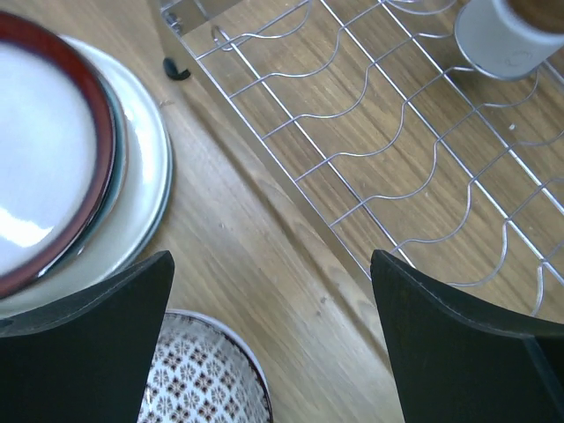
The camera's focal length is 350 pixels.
Vertical direction of the patterned bowl located at (206, 376) from the plate located at (134, 219) in the frame: down
Direction to move the gripper sideways, away from the patterned bowl located at (206, 376): right.
Compared with the jaws, the plate located at (134, 219) is further to the left in the image.
